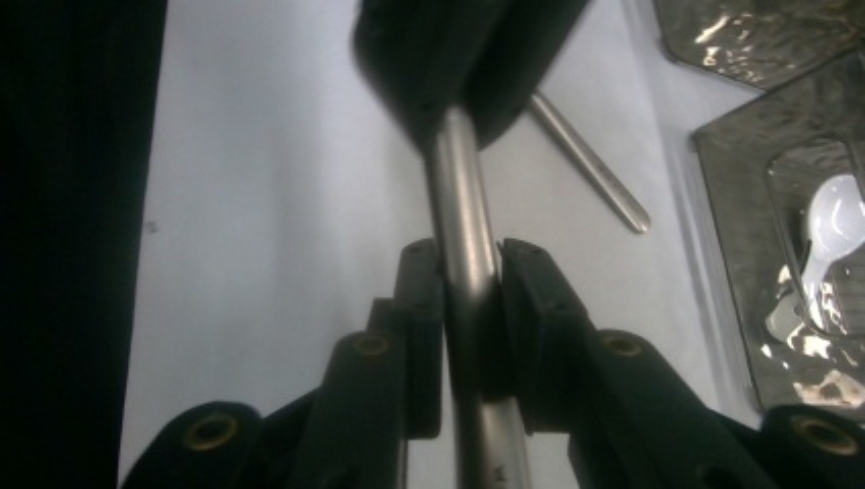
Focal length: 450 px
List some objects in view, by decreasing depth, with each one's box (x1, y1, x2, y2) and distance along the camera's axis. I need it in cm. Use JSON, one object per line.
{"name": "clear plastic tray", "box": [655, 0, 865, 90], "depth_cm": 24.6}
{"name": "clear plastic tray", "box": [694, 51, 865, 422], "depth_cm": 20.6}

